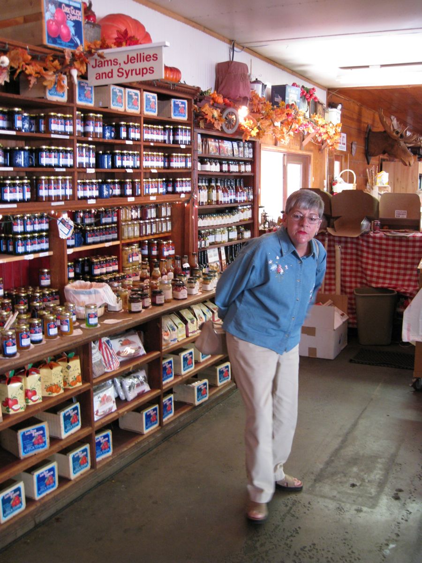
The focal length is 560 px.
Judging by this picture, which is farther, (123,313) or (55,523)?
(123,313)

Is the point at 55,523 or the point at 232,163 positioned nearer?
the point at 55,523

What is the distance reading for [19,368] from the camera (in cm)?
324

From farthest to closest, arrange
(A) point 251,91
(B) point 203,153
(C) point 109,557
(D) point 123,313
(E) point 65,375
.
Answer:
(A) point 251,91
(B) point 203,153
(D) point 123,313
(E) point 65,375
(C) point 109,557

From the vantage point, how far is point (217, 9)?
541cm

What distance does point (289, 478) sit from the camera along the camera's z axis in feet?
11.3

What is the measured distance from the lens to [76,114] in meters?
3.83

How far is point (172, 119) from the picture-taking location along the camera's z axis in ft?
16.0

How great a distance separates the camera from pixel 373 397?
501 cm

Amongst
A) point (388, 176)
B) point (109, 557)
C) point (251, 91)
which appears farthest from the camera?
point (388, 176)

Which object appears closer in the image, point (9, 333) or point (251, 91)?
point (9, 333)

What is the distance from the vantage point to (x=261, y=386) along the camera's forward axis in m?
2.97

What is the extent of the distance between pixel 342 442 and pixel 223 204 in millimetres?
2990

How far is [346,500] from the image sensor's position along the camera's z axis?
333 cm

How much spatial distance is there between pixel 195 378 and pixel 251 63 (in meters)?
4.41

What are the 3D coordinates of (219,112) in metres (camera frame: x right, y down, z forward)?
(0.08, -1.70, 5.68)

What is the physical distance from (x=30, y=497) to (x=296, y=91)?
260 inches

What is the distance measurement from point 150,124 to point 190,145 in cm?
52

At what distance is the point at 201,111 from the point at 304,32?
197cm

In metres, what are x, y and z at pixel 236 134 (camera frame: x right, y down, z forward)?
(0.28, -1.62, 6.24)

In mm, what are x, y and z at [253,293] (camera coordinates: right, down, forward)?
(224, 65, 2971)

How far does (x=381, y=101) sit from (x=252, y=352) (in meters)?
10.2

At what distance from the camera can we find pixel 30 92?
3.59 metres
